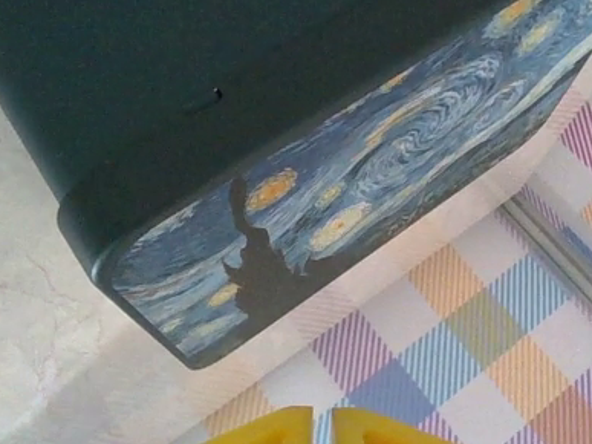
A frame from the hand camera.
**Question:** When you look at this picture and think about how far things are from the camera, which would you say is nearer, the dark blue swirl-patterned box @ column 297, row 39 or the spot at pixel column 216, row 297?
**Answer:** dark blue swirl-patterned box @ column 297, row 39

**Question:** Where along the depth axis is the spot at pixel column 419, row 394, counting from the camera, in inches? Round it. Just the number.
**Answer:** 32

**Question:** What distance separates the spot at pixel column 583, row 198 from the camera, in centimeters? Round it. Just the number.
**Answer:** 78

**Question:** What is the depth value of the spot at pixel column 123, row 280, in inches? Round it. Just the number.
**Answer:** 5

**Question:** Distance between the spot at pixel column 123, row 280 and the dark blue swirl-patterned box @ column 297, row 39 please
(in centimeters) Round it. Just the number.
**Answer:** 6

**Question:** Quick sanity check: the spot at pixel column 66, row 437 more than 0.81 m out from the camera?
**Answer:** no

